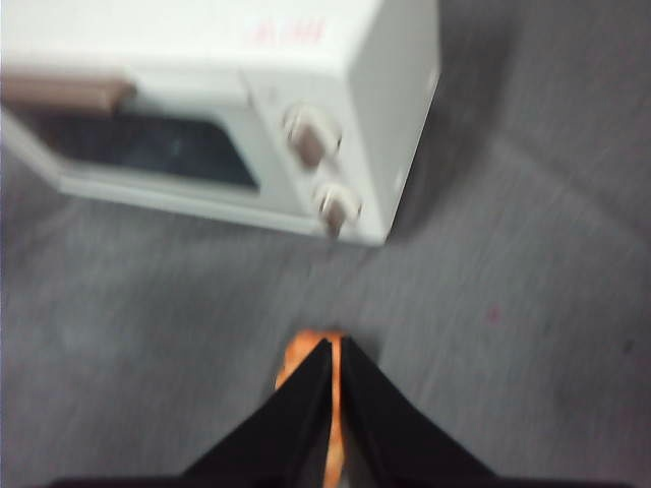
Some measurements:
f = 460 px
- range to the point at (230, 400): 14 inches
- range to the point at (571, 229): 15 inches
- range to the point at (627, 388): 12 inches
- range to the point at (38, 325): 17 inches
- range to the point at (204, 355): 15 inches
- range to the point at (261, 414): 3 inches
